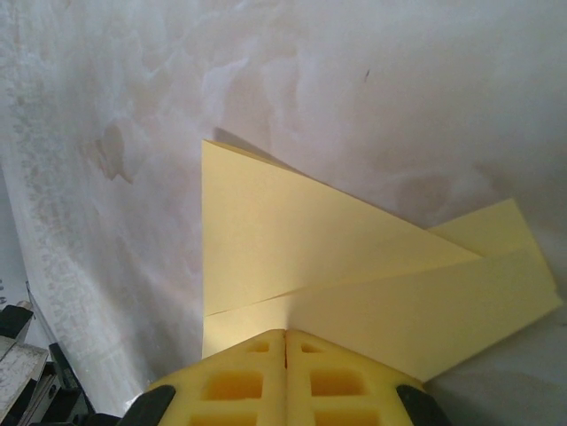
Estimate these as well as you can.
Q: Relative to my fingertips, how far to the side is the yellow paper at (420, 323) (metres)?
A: About 0.025 m to the right, I think.
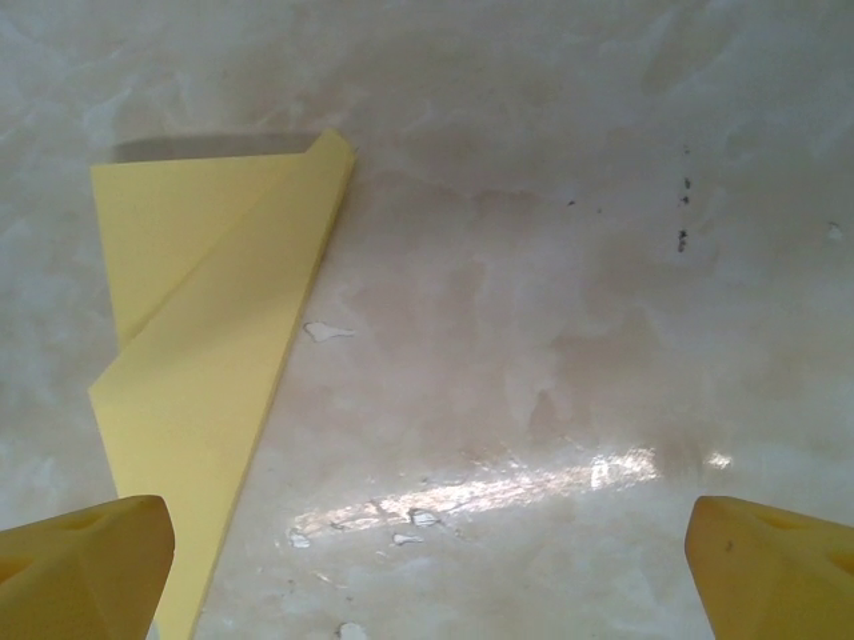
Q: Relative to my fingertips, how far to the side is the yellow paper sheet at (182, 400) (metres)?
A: About 0.081 m to the left, I think.
